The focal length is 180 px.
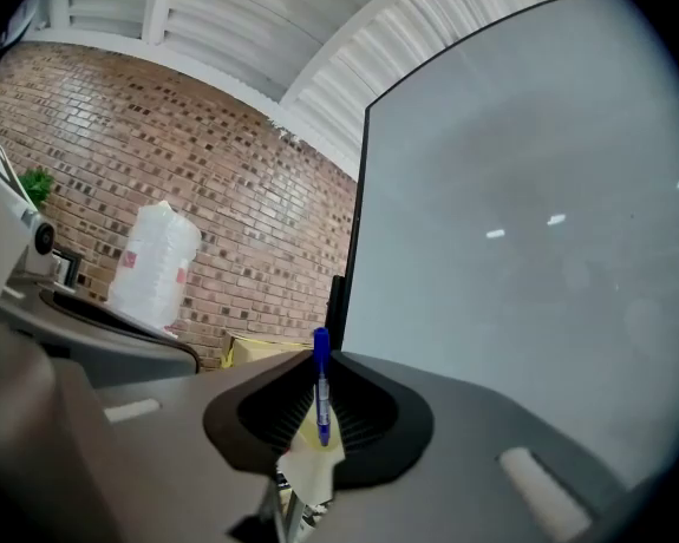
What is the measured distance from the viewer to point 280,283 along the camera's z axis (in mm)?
1102

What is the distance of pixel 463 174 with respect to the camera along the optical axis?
19.4cm

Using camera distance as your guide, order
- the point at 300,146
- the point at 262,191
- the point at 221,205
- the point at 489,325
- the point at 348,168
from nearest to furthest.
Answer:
the point at 489,325 < the point at 221,205 < the point at 262,191 < the point at 300,146 < the point at 348,168

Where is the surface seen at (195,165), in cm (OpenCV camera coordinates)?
(-82.5, -61.1, 74.9)

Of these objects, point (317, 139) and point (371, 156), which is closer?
point (371, 156)

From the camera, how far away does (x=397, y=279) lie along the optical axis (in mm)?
243

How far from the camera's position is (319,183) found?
1.401 metres

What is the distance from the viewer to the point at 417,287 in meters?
0.217

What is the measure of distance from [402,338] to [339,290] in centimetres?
14.1

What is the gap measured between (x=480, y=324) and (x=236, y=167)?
1.315 m

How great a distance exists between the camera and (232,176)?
0.906 m

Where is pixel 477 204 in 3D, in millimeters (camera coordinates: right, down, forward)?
(164, -77, 176)

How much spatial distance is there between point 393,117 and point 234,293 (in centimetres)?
103.8

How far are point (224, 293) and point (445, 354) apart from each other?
3.330ft

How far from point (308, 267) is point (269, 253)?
0.999 ft

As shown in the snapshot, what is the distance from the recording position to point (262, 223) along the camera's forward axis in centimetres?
104.4

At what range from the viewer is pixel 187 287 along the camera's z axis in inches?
28.73

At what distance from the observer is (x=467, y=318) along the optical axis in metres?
0.162

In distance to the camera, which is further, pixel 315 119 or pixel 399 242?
pixel 315 119

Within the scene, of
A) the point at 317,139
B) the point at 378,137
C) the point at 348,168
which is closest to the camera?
the point at 378,137

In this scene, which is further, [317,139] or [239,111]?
[317,139]

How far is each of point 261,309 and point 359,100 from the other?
6.427ft

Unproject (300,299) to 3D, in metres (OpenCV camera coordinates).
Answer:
(-0.265, 0.191, 1.193)
